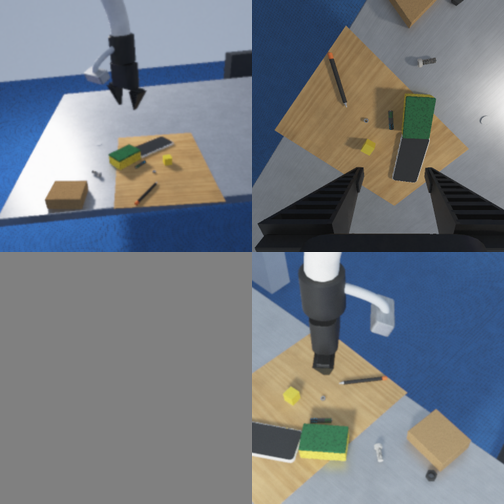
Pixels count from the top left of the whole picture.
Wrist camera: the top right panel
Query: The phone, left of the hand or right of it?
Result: right
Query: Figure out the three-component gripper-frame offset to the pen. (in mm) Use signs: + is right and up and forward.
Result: (-112, 65, 194)
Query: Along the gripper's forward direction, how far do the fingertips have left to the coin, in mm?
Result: 213
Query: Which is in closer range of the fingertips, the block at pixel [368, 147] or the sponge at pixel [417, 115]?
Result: sponge
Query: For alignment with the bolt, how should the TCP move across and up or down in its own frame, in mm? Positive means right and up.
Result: (60, 94)
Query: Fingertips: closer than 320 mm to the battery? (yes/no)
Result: Yes.
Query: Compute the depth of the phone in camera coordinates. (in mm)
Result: 356
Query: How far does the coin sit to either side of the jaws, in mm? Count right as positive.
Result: 211
